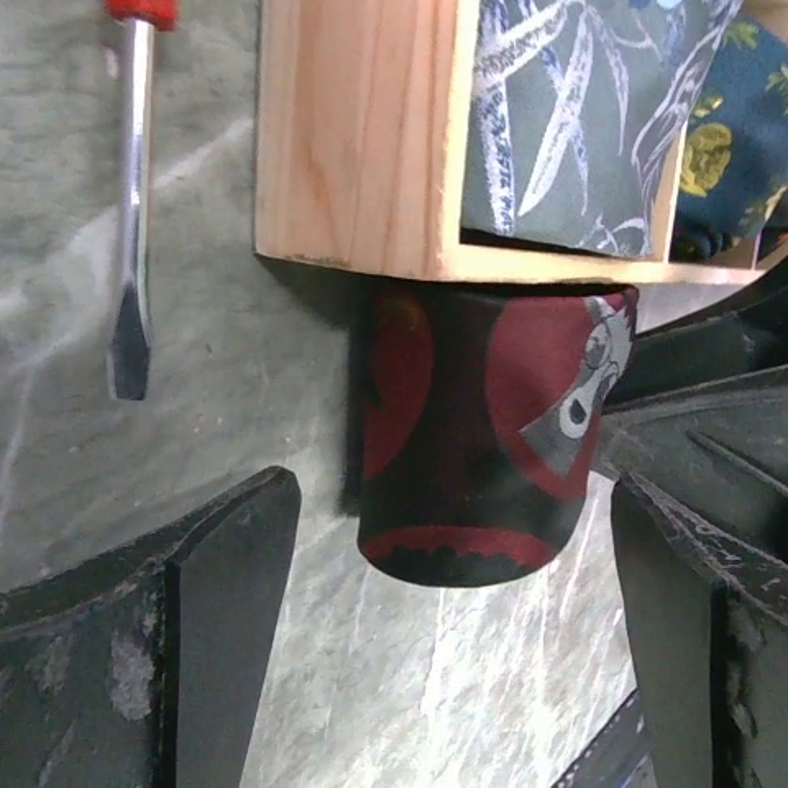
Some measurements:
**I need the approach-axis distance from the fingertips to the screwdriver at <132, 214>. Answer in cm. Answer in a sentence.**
The along-axis distance from the fingertips to the screwdriver at <132, 214> works out to 1.8 centimetres.

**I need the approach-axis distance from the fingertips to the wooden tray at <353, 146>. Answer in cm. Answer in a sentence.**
The along-axis distance from the fingertips to the wooden tray at <353, 146> works out to 3.8 centimetres.

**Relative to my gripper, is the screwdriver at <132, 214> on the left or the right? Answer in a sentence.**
Relative to the gripper, the screwdriver at <132, 214> is on the left.

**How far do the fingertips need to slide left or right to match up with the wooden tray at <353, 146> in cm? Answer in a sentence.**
In the left-right direction, the wooden tray at <353, 146> is displaced from the claw by 1.8 centimetres left.

